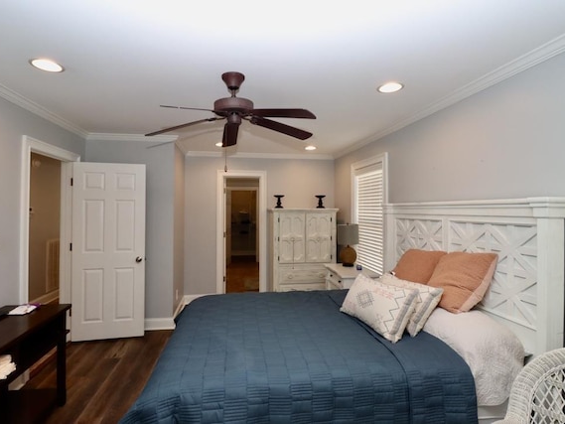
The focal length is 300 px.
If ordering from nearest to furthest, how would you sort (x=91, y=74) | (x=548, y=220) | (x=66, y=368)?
(x=548, y=220) < (x=91, y=74) < (x=66, y=368)

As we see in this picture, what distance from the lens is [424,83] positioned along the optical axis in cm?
222

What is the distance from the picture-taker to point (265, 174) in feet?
15.9

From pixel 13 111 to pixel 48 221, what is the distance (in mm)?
2859

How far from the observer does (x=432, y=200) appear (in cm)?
271

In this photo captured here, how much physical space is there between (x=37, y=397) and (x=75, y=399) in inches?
10.3

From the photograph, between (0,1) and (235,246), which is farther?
(235,246)

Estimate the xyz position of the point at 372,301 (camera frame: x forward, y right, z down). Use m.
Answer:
(2.08, 0.62, 0.62)

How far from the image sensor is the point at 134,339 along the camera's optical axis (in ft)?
11.2

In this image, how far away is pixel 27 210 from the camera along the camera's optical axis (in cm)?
249

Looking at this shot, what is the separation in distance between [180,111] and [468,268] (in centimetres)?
270

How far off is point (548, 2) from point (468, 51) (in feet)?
1.35

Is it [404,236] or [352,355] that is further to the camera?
[404,236]

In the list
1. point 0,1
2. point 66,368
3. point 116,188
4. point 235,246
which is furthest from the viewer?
point 235,246

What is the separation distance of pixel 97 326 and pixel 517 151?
420cm

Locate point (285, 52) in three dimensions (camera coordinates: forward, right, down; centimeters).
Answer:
(173, 1, -93)

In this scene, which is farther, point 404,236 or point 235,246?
point 235,246

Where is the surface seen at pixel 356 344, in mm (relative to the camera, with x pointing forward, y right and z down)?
(1811, 446, 796)

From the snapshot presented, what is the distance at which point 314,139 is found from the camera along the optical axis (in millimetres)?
3873

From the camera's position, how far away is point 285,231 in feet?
14.3

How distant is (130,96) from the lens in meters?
2.40

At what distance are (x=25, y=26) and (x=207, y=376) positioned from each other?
6.55 ft

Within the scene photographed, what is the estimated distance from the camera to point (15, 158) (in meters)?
2.37
